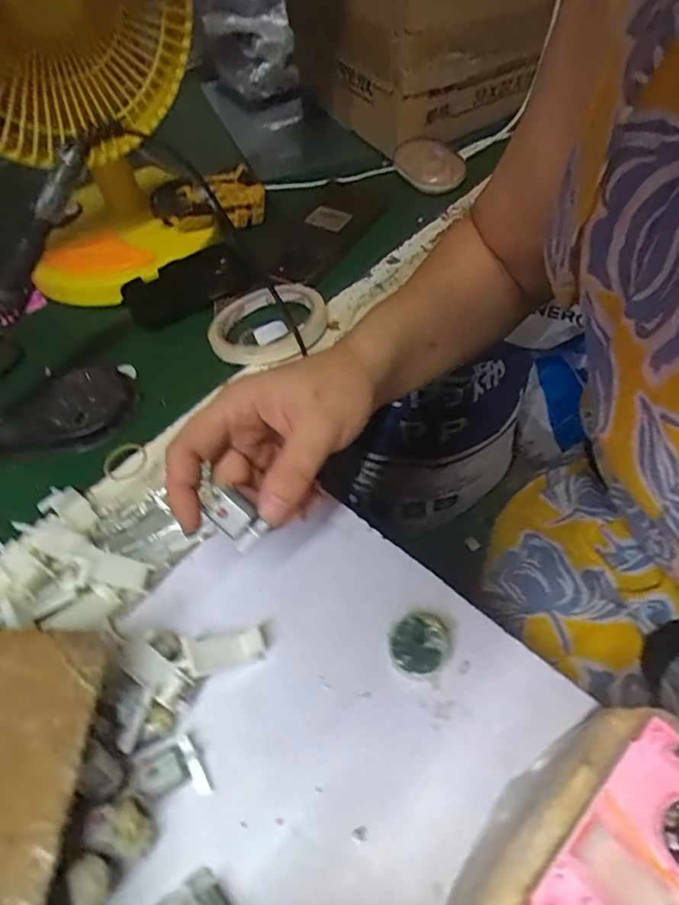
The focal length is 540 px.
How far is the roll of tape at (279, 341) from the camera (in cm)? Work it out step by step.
Endpoints: (209, 343), (327, 309)
Physical size ≈ 10.2 cm
Size in pixels = sqrt((327 - 209)^2 + (343 - 309)^2) = 123 px
Distance = focal length * physical size / size in pixels = 540 * 10.2 / 123 = 44.8 cm
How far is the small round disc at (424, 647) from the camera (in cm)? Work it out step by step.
Endpoints: (420, 610), (420, 676)
Physical size ≈ 3.7 cm
Size in pixels = 676 - 610 = 66 px
Distance = focal length * physical size / size in pixels = 540 * 3.7 / 66 = 30.3 cm
